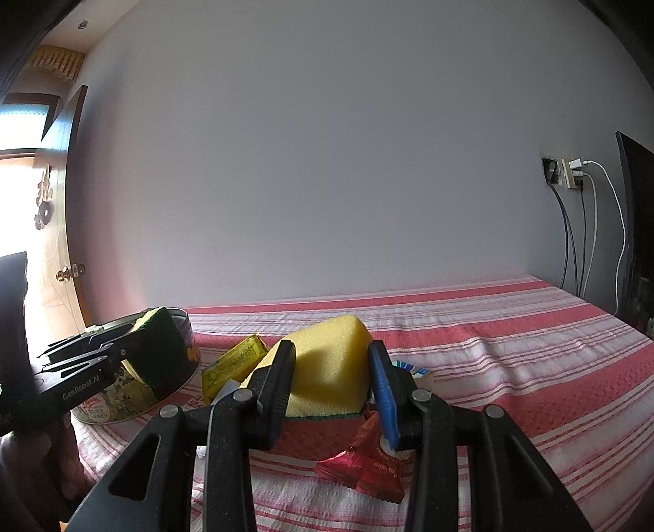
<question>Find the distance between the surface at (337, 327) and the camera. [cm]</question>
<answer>Approximately 12.5 centimeters.</answer>
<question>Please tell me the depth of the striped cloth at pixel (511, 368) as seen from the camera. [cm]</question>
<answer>Approximately 19.8 centimeters.</answer>
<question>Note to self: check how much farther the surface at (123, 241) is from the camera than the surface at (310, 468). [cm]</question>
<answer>Approximately 52.9 centimeters.</answer>
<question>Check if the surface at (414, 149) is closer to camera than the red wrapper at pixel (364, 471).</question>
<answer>No.</answer>
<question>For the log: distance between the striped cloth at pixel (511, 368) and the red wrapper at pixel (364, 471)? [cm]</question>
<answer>Approximately 19.1 centimeters.</answer>
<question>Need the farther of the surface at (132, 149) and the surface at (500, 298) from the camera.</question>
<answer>The surface at (132, 149).</answer>
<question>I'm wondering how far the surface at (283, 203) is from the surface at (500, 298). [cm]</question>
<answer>Approximately 50.2 centimeters.</answer>
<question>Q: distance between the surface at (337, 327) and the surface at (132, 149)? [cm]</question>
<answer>Approximately 96.6 centimeters.</answer>
